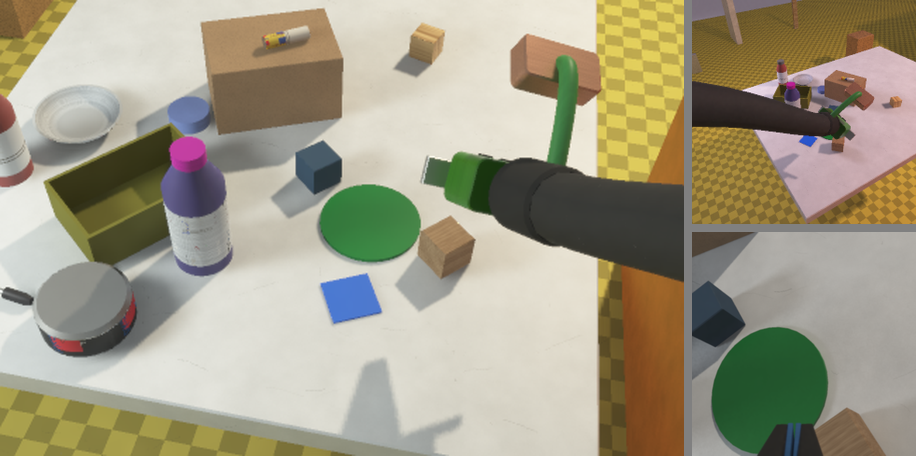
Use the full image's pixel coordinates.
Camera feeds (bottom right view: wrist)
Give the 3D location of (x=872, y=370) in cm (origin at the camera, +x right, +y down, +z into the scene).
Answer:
(5.0, 1.9, 22.4)

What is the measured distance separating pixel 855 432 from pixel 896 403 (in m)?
0.047

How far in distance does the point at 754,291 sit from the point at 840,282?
0.270 feet

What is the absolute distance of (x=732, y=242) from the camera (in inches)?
12.66

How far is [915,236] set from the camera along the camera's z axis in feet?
0.804

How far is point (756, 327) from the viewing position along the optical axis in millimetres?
276

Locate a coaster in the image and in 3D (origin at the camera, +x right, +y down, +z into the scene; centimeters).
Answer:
(768, 386), at (-2.8, 3.4, 24.8)

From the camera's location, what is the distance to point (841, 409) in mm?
223

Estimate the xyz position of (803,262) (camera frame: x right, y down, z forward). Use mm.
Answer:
(0, -73, 279)

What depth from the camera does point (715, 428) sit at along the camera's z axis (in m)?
0.259

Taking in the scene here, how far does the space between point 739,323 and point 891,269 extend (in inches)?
5.35

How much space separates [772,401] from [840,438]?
7.7 centimetres

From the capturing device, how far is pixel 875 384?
219 millimetres

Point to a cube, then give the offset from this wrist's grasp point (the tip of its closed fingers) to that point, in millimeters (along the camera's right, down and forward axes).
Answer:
(710, 314), offset (-71, -57, 139)

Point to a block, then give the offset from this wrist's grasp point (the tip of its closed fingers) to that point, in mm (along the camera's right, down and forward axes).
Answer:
(847, 436), offset (28, 20, 65)

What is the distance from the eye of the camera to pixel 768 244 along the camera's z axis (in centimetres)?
30.2

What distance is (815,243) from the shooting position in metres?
0.281
